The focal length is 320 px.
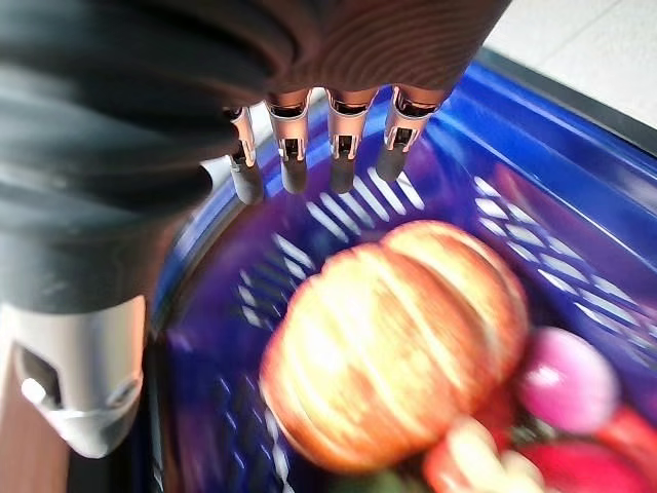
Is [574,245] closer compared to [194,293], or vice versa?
[574,245]

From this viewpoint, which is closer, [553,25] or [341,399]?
[341,399]

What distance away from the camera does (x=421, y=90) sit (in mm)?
93

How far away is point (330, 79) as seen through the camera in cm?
8.0

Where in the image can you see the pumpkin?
[400, 340]

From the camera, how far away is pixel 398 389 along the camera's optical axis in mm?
173

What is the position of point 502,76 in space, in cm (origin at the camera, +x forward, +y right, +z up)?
(18.2, 10.7, 10.4)

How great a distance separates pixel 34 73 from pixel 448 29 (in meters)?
0.075

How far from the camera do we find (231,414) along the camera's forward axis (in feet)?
0.838

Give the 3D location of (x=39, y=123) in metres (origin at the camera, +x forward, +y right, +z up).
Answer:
(0.040, -0.034, 0.017)

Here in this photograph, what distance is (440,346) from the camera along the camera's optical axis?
168 mm

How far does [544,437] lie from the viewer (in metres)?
0.219

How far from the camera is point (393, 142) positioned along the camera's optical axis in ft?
0.437

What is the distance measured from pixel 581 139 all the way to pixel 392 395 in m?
0.164

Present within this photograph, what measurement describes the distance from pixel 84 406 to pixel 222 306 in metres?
0.229

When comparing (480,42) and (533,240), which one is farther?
(533,240)

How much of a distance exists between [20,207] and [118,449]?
17.6 cm

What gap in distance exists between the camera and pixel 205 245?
0.261 metres
